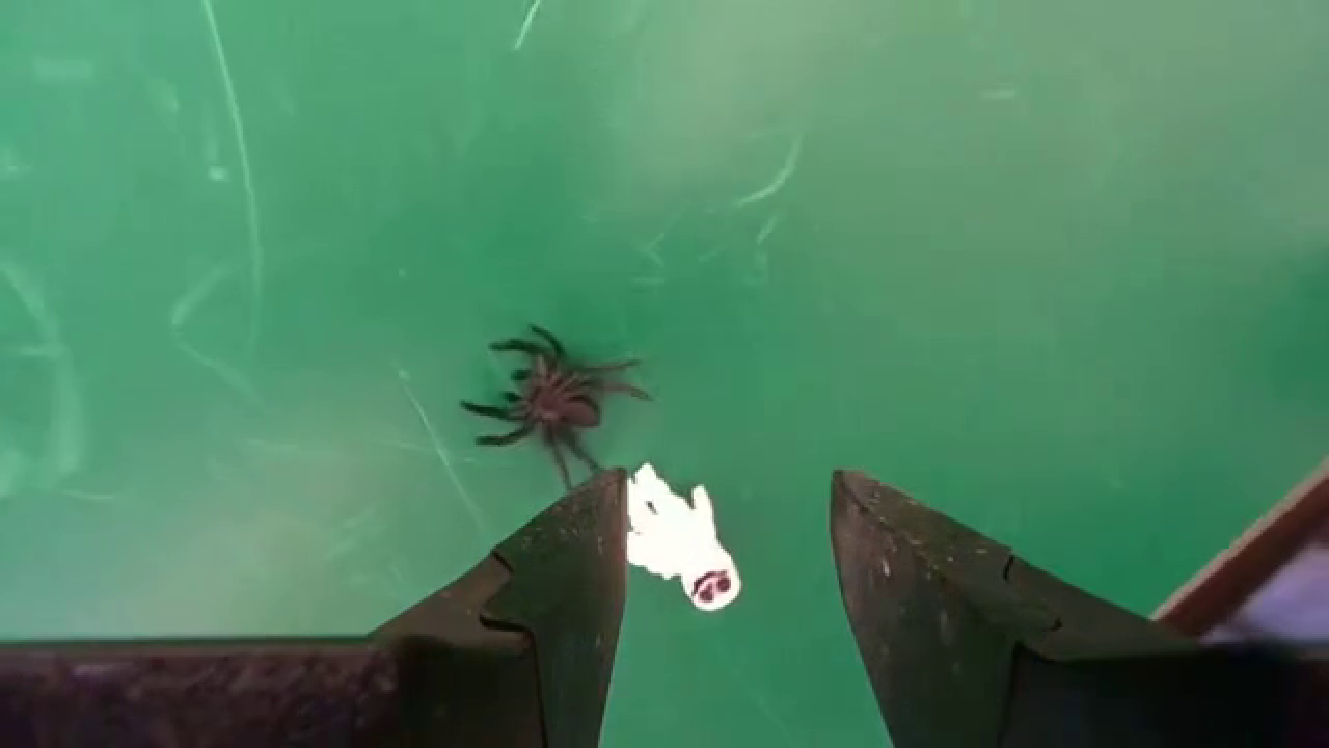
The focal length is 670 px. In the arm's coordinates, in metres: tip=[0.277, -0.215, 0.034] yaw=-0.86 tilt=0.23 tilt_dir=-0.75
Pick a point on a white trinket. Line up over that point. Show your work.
White trinket: pixel (680, 535)
Where the gripper would land: (679, 418)
Error right in the image ≈ -0.002 m
Error up in the image ≈ -0.025 m
Image right, in the arm's axes = (cos(yaw), sin(yaw)) = (cos(-0.86), sin(-0.86)) = (0.652, -0.758)
Image up, in the arm's axes = (-sin(yaw), cos(yaw)) = (0.758, 0.652)
Move = error right × image right + error up × image up = -0.002 × (0.652, -0.758) + (-0.025) × (0.758, 0.652) = (-0.020, -0.015) m
New position = tip + move = (0.277, -0.215) + (-0.020, -0.015) = (0.257, -0.230) m
Length of the move = √((-0.020)² + (-0.015)²) = 0.025 m
Already lined up (within 0.02 m)? 0.025 ≥ 0.02, so no
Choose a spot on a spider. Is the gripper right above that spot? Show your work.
Spider: pixel (553, 399)
Where the gripper would land: (679, 418)
Error right in the image ≈ -0.026 m
Error up in the image ≈ 0.007 m
Image right, in the arm's axes = (cos(yaw), sin(yaw)) = (cos(-0.86), sin(-0.86)) = (0.652, -0.758)
Image up, in the arm's axes = (-sin(yaw), cos(yaw)) = (0.758, 0.652)
Move = error right × image right + error up × image up = -0.026 × (0.652, -0.758) + 0.007 × (0.758, 0.652) = (-0.012, 0.024) m
New position = tip + move = (0.277, -0.215) + (-0.012, 0.024) = (0.265, -0.191) m
Length of the move = √((-0.012)² + 0.024²) = 0.027 m
Lined up (within 0.02 m)? 0.027 ≥ 0.02, so no
